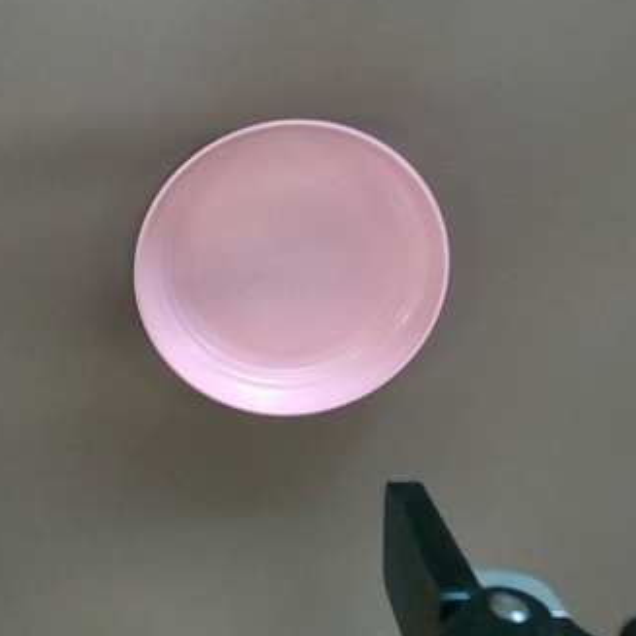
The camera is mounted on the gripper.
(1) How much is the width of the pink plate? A rough figure will do. Tell me briefly.
Solution: roughly 20 centimetres
(2) What's the z-distance of the pink plate from the camera? A rough figure will do. Answer in a sentence.
Solution: It's about 50 centimetres away.
